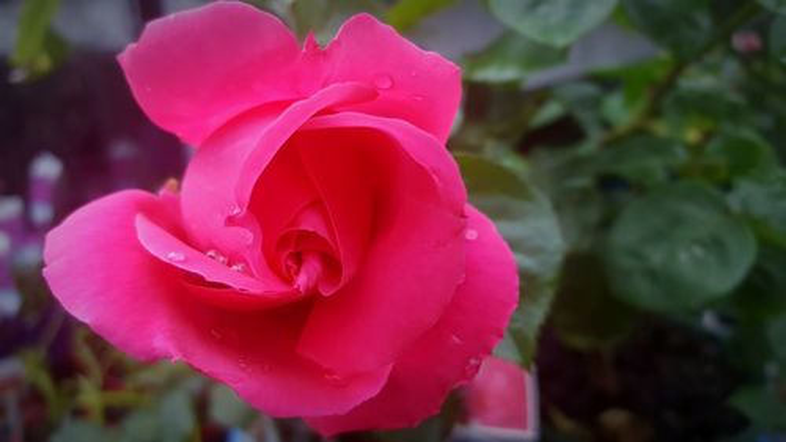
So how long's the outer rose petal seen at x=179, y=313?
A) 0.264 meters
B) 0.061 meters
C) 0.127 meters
B) 0.061 meters
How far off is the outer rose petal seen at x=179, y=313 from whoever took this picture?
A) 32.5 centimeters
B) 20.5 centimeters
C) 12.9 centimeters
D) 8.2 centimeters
B) 20.5 centimeters
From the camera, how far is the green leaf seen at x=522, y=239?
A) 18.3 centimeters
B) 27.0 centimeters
B) 27.0 centimeters
